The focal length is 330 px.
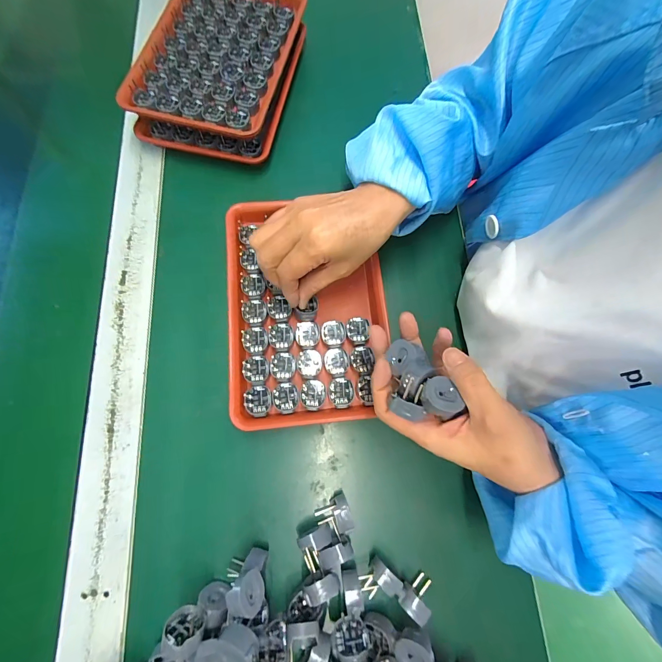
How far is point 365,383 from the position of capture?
0.319m

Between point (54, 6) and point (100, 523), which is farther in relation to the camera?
point (54, 6)

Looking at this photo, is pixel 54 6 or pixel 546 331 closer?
pixel 546 331

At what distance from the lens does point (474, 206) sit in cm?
37.6

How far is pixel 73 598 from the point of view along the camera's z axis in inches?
10.60

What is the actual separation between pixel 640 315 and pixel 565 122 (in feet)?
0.468

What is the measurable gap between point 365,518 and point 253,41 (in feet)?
1.786

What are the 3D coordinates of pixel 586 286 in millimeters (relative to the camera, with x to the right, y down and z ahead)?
(177, -31, 227)

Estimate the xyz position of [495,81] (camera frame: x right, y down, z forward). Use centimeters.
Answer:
(14.3, -21.7, 28.6)

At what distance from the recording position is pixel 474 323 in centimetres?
31.0

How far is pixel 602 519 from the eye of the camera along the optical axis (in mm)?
204

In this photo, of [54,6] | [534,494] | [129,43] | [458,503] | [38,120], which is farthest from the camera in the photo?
[38,120]

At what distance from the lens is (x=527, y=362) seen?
278mm

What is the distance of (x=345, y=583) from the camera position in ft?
0.870

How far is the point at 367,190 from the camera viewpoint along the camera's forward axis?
295mm

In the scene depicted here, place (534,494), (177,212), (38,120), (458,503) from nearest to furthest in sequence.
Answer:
(534,494)
(458,503)
(177,212)
(38,120)

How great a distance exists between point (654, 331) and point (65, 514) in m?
0.599

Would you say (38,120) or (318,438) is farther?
(38,120)

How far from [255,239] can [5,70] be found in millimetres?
833

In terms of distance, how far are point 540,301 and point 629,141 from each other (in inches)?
4.31

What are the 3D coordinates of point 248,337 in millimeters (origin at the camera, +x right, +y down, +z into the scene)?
(-82, 6, 328)

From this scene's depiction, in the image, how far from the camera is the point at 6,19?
588 mm
